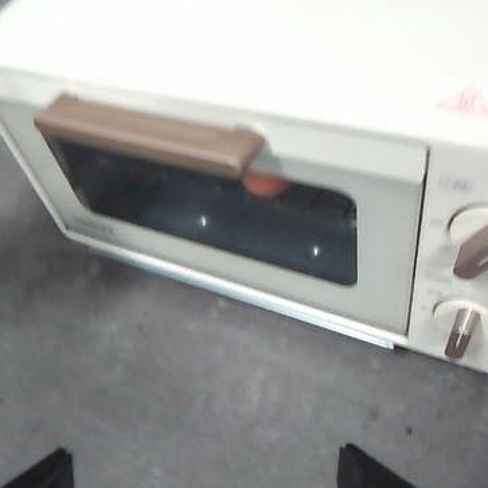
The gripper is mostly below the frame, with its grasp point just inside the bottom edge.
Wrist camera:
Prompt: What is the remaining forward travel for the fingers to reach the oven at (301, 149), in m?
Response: 0.205 m

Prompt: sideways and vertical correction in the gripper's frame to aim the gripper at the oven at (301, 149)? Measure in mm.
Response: 48 mm to the right, 42 mm up

